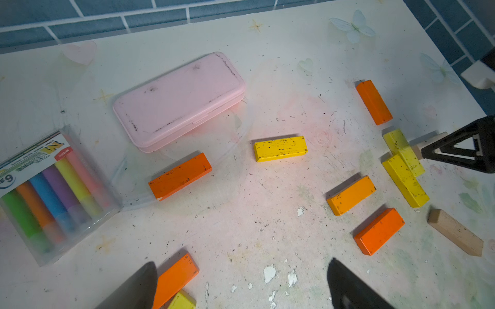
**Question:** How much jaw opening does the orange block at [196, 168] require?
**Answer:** I'd put it at 3.0 cm.

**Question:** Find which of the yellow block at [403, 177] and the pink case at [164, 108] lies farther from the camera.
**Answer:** The yellow block is further away.

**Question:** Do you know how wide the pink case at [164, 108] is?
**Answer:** Roughly 9.1 cm.

